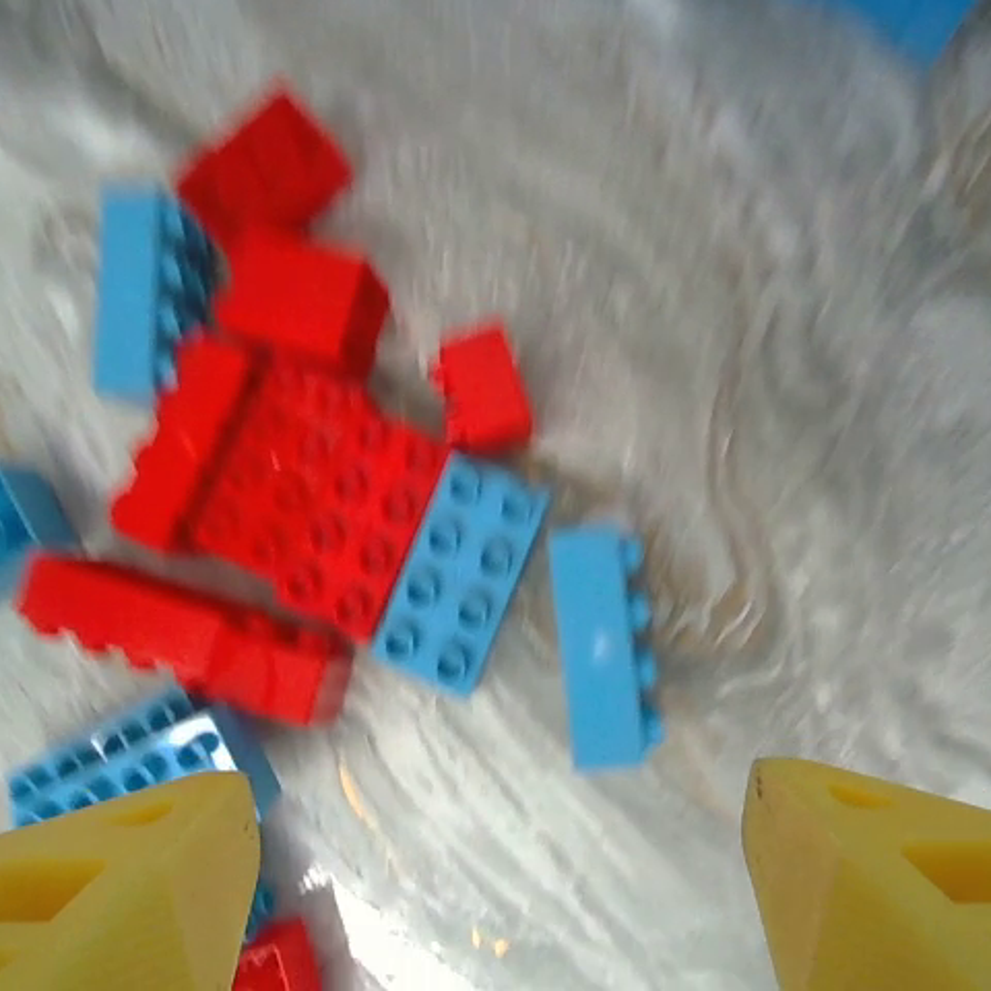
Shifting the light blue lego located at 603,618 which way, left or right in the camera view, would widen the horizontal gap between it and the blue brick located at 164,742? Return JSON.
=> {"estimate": "right"}
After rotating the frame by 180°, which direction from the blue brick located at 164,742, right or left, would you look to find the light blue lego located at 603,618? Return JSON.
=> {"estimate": "left"}
